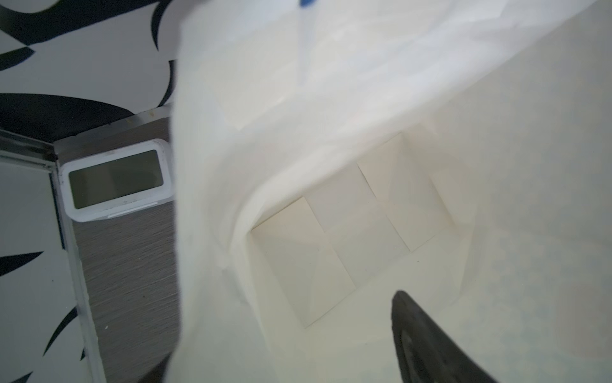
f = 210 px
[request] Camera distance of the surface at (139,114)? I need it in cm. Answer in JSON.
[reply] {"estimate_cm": 35.4}
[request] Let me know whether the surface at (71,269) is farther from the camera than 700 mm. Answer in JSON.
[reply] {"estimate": false}
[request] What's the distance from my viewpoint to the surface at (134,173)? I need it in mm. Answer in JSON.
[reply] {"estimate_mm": 275}
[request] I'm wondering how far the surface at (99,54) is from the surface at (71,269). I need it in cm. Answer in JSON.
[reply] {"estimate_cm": 32.2}
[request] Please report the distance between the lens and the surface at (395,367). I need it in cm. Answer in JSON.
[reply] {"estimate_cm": 25.8}
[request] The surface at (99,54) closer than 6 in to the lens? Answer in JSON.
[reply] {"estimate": false}
